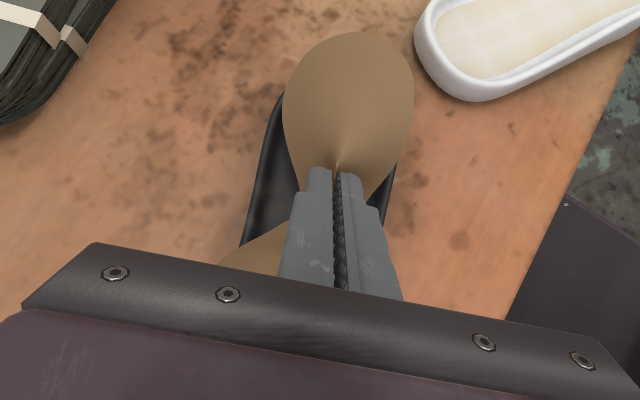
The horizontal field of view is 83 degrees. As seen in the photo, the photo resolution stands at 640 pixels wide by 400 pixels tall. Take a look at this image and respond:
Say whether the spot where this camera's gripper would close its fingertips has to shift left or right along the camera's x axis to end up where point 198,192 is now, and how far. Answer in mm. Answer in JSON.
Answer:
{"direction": "left", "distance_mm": 95}

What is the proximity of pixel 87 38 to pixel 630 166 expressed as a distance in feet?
4.497

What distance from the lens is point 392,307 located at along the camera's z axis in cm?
7.4

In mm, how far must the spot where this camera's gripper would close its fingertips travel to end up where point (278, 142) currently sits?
93

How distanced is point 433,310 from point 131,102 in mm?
276

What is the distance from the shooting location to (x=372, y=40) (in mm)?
226

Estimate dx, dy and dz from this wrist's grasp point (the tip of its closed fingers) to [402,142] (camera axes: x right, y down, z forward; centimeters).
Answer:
(4.0, -2.8, 1.5)

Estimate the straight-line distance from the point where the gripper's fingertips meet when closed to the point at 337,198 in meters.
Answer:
0.024

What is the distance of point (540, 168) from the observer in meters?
0.300

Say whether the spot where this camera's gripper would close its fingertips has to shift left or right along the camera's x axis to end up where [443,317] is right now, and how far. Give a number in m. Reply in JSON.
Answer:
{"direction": "right", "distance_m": 0.020}

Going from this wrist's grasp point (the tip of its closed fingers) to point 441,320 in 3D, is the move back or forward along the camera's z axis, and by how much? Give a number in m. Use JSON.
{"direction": "back", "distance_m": 0.112}

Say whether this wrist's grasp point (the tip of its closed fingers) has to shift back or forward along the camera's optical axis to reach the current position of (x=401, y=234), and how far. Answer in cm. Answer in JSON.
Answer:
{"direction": "forward", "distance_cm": 8.9}

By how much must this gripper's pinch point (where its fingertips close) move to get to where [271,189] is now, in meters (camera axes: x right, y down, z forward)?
(-0.039, -0.003, 0.066)

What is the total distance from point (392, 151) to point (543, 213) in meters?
0.173

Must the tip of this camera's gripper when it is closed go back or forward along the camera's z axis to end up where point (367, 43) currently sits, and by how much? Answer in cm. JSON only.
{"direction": "forward", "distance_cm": 3.9}

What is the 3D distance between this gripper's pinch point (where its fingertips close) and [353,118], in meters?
0.040

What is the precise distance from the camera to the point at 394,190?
0.924 ft

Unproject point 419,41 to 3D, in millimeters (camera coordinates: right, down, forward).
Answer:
(81, -129, 295)

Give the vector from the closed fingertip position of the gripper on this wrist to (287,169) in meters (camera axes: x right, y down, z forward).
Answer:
(-0.029, -0.018, 0.074)

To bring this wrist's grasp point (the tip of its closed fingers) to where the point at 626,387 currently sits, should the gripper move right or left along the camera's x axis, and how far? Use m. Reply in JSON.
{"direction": "right", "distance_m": 0.052}
